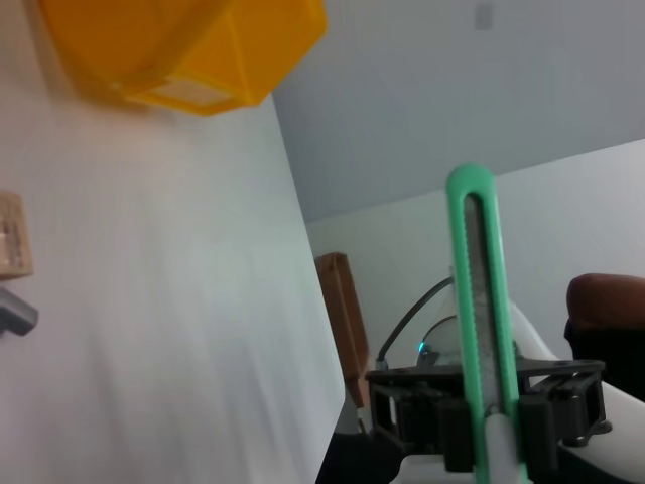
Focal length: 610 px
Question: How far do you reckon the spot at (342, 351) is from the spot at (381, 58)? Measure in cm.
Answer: Approximately 178.1 centimetres.

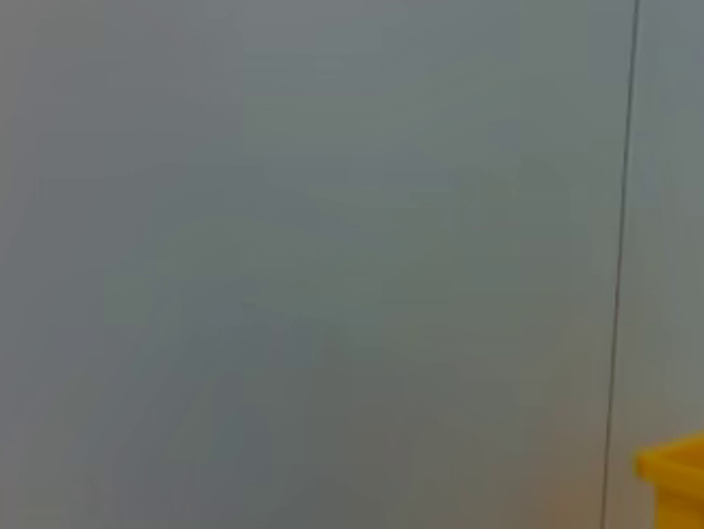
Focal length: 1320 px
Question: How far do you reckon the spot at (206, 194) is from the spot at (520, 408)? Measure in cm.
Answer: Approximately 20.7 centimetres.

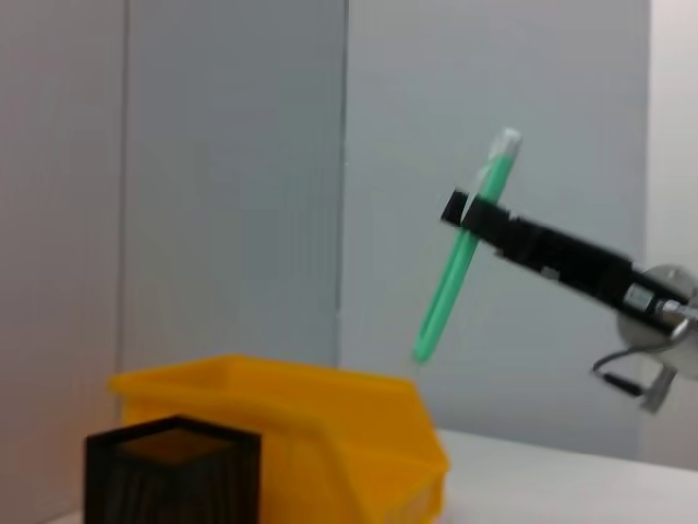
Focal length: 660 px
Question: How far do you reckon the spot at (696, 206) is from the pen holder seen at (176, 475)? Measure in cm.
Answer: Approximately 210.5 centimetres.

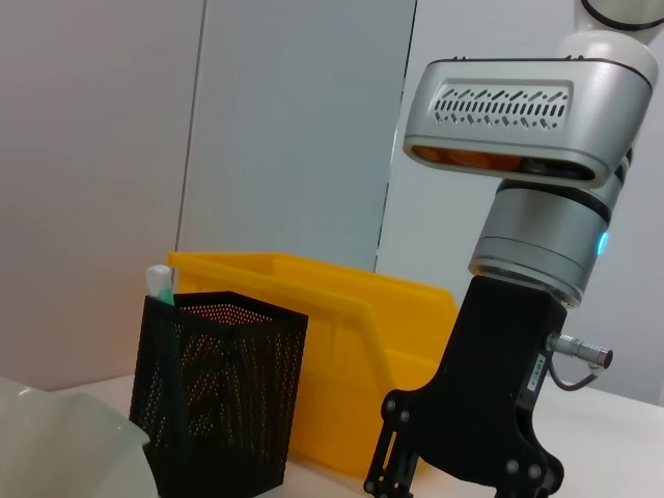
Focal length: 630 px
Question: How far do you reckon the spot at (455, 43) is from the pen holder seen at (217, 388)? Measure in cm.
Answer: Approximately 70.0 centimetres.

